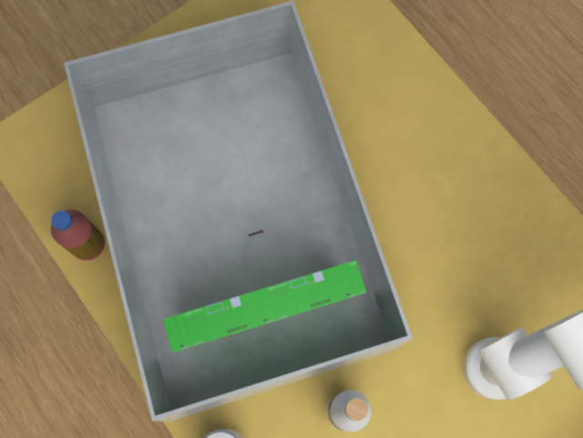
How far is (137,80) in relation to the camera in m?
1.298

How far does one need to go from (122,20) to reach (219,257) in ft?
4.610

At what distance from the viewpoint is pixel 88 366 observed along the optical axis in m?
2.067

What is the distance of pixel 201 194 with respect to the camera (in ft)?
4.252

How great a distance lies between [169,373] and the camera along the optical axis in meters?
1.208

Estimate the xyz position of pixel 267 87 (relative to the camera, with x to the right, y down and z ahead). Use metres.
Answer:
(-0.046, -0.251, 1.356)

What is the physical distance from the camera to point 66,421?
2025mm

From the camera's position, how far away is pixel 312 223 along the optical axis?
50.47 inches

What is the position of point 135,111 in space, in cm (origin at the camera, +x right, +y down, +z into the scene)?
(-29.5, -20.2, 134.1)

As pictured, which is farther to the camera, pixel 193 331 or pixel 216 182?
pixel 216 182

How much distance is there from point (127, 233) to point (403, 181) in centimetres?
51.1

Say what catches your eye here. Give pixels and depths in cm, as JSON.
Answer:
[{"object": "box", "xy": [263, 306], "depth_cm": 103.3}]

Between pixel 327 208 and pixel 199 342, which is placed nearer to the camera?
pixel 199 342

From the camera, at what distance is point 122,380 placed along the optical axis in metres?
2.056

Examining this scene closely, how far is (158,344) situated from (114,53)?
0.499 metres

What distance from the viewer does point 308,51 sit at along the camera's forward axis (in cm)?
119.0

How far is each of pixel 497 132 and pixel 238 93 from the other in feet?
1.625

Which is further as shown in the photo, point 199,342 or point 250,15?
point 250,15
